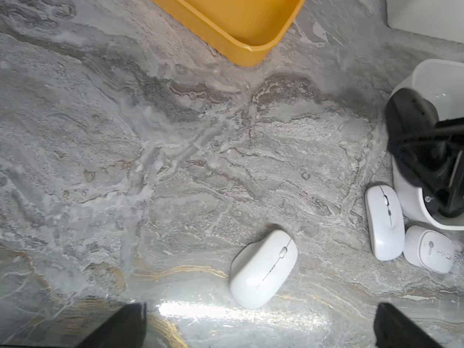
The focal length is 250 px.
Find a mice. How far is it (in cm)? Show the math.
Position in the image: (263, 265)
Edges: (234, 297), (291, 237)
Size in the image = √((291 - 234)² + (297 - 237)²) = 83 px
Actual size ≈ 10.7 cm
Distance = focal length × actual size / size in the image = 250 × 10.7 / 83 = 32.2 cm
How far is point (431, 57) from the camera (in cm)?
46.7
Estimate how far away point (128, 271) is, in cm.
31.7
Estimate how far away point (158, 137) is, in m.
0.343
